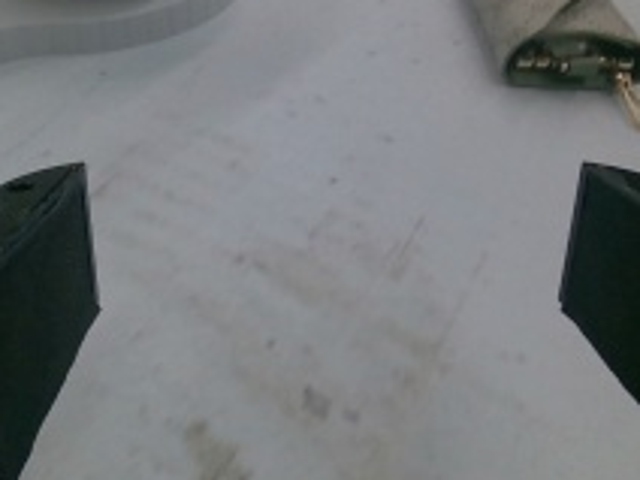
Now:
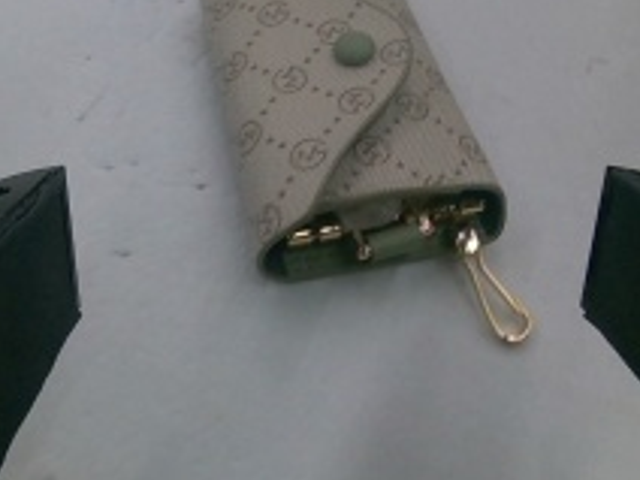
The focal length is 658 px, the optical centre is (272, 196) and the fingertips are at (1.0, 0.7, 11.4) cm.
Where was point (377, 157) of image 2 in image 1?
[578, 17]
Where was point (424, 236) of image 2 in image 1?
[599, 67]
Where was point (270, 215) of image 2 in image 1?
[519, 32]
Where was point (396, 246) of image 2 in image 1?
[583, 67]
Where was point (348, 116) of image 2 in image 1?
out of view
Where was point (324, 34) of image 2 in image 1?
out of view
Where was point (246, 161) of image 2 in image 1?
[501, 13]
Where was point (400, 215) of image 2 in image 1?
[586, 52]
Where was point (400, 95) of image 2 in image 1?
out of view
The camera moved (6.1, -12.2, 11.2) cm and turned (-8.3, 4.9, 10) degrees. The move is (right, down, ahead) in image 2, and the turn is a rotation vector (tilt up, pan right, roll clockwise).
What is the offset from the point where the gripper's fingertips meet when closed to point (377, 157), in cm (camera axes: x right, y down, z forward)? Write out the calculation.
Match in image 1: (578, 17)
Lens distortion: small
With the camera's turn undone = (578, 17) rotated by (8.3, -4.9, -10) degrees = (483, -130)
Parallax in y = -130 - 157 = -287 px
Pixels from centre = -130 - 196 = -326 px
Depth = (focal length * move down - pixels from centre * move ahead) / parallax = (658 * (-12.2) - (-326) * 11.2) / (-287) = (-8027.6 - (-3651.2)) / (-287) = -4376.4 / (-287) = 15.2 cm
Right of the camera = (x - centre x) * depth / focal length = (377 - 272) * 15.2 / 658 = 2.4 cm
Down from the camera = (y - centre y) * depth / focal length = (157 - 196) * 15.2 / 658 = -0.9 cm
From the fingertips = (right, down, depth) - fingertips = (2.4, -0.9, 15.2) - (1.0, 0.7, 11.4) = (1.4, -1.6, 3.8) cm
Between the fingers? no
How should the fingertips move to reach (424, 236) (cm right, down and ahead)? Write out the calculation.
Match in image 1: (599, 67)
Lens distortion: small
With the camera's turn undone = (599, 67) rotated by (8.3, -4.9, -10) degrees = (509, -80)
Parallax in y = -80 - 236 = -316 px
Pixels from centre = -80 - 196 = -276 px
Depth = (focal length * move down - pixels from centre * move ahead) / parallax = (658 * (-12.2) - (-276) * 11.2) / (-316) = (-8027.6 - (-3091.2)) / (-316) = -4936.4 / (-316) = 15.6 cm
Right of the camera = (x - centre x) * depth / focal length = (424 - 272) * 15.6 / 658 = 3.6 cm
Down from the camera = (y - centre y) * depth / focal length = (236 - 196) * 15.6 / 658 = 0.9 cm
From the fingertips = (right, down, depth) - fingertips = (3.6, 0.9, 15.6) - (1.0, 0.7, 11.4) = (2.6, 0.2, 4.2) cm
Between the fingers? no
